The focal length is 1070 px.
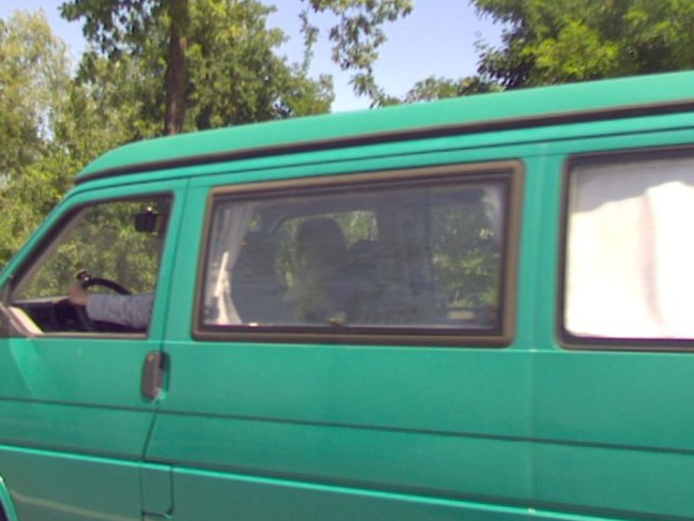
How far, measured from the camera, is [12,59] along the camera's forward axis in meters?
35.5

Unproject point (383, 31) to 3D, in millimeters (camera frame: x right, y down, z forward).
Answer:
(264, -1789, 8730)

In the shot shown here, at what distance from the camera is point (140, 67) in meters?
25.3

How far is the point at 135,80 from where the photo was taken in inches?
1020

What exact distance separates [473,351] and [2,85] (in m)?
30.9

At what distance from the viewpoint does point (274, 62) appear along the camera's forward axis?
84.3 feet

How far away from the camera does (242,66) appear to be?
25.4 m

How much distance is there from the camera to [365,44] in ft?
27.7

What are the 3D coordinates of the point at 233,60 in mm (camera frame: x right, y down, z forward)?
(-2707, -4567, 24928)

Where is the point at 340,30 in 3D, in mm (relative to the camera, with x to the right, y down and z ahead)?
(-71, -1717, 8265)

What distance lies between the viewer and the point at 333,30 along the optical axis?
8.22 meters

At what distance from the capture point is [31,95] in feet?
117

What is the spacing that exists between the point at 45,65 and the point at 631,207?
3559cm

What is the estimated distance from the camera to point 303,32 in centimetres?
829
